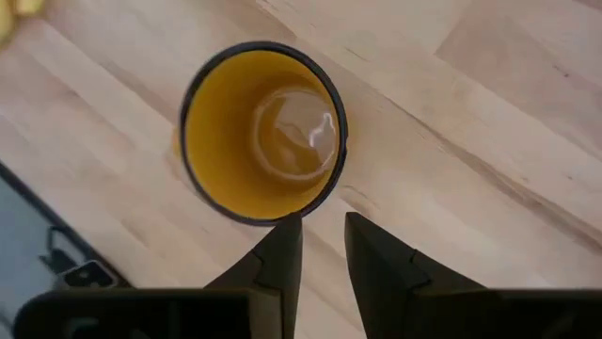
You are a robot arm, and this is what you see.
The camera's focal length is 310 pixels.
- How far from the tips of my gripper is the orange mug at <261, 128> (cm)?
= 18.8
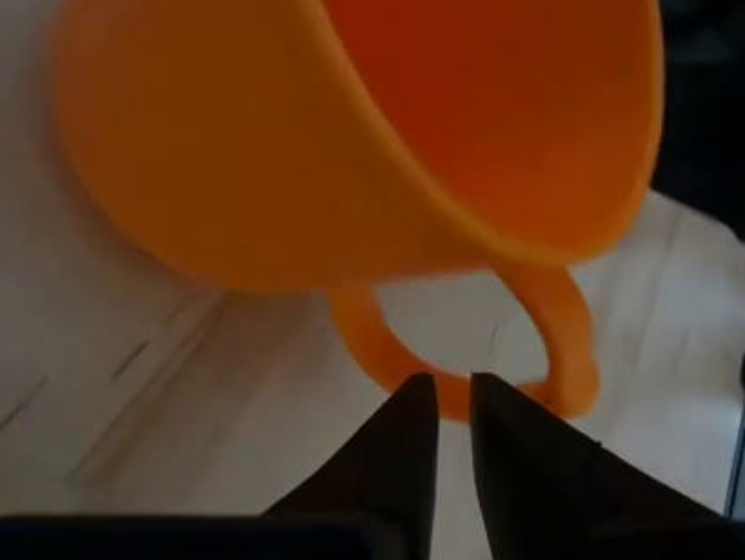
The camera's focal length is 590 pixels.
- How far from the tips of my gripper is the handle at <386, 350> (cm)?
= 4.4
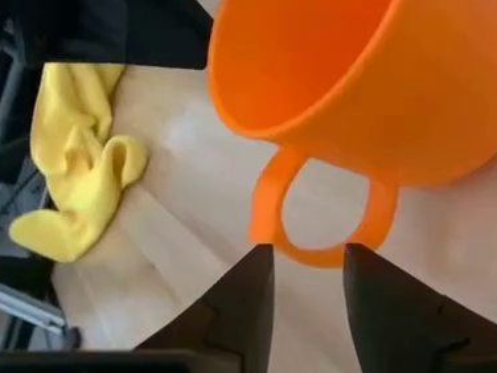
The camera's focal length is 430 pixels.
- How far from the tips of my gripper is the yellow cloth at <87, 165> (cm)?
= 42.5
